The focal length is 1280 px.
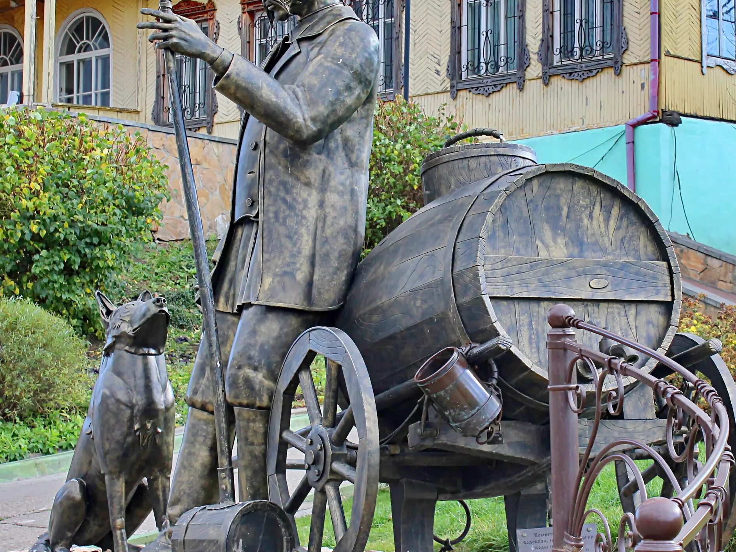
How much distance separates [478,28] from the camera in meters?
19.2

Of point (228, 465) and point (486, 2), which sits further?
point (486, 2)

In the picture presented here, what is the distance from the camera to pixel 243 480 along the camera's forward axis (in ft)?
15.9

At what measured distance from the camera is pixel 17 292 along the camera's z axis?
1283 centimetres

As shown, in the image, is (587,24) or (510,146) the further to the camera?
(587,24)

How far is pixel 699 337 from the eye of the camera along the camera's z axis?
4.72 m

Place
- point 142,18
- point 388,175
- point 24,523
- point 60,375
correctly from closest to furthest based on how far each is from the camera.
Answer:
point 24,523
point 60,375
point 388,175
point 142,18

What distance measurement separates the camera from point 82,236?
518 inches

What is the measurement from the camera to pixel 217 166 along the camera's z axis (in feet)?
56.8

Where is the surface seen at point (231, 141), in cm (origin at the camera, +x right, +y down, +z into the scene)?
(-189, -186, 1768)

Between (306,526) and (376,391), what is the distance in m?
2.84

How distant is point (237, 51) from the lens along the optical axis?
21.4m

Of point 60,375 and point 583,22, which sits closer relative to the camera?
point 60,375

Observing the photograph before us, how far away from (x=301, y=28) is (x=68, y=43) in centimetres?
2022

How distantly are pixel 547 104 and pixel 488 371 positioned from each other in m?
14.5

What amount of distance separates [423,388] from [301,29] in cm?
157

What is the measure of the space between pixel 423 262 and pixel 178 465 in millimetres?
1383

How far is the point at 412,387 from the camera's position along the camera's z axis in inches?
176

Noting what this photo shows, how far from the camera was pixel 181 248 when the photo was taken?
51.5 feet

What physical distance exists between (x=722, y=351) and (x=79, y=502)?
20.8ft

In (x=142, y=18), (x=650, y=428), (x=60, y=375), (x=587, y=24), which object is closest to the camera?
(x=650, y=428)

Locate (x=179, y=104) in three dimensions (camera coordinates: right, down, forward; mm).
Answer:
(-721, -659, 4894)

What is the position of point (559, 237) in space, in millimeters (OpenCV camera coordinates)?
(666, -132, 4454)
